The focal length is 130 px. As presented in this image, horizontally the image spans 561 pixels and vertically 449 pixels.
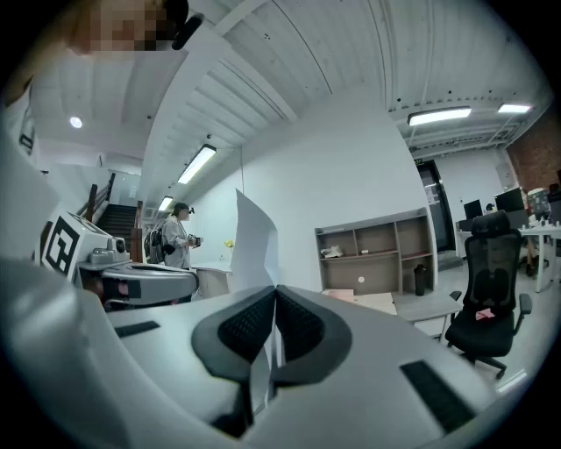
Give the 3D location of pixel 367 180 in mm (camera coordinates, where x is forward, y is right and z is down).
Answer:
(1001, 762, -361)

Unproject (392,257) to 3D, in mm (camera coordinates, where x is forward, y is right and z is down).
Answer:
(848, 891, 282)

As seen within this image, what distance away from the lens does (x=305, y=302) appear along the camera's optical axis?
0.080 meters

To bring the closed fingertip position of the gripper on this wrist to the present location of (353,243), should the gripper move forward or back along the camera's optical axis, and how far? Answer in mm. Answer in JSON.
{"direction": "forward", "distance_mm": 936}

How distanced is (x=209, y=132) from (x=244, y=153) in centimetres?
62.0

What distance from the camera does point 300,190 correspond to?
53.95 inches

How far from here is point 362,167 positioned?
1.026 meters

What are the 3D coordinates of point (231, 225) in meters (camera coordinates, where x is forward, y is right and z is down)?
(2.003, -0.751, 0.063)

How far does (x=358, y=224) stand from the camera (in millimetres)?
1011

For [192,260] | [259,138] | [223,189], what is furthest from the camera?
[192,260]

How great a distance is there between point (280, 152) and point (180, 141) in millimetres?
1605

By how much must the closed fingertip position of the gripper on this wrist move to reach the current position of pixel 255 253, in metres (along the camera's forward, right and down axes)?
(0.019, -0.017, -0.023)

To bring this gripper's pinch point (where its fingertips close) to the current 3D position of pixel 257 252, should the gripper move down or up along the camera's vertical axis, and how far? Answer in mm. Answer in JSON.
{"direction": "up", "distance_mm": 24}

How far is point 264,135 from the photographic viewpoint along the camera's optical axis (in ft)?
5.679

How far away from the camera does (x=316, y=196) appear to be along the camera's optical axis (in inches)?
49.71

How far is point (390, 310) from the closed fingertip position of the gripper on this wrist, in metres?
0.964

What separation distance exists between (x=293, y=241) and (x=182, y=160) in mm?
2442

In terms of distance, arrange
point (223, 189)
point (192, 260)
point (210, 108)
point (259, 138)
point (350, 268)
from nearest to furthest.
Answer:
point (350, 268) → point (210, 108) → point (259, 138) → point (223, 189) → point (192, 260)

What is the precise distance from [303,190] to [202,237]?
2.385 meters

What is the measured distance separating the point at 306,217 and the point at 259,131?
152.9cm

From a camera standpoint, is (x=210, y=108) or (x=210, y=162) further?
(x=210, y=162)

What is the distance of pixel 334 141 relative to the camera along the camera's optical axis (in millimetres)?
1173

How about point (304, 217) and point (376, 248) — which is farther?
point (304, 217)

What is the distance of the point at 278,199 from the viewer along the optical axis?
152.2 cm

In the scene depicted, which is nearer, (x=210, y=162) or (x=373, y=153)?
(x=373, y=153)

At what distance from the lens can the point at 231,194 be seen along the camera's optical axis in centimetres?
204.8

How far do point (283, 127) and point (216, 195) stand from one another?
1648 millimetres
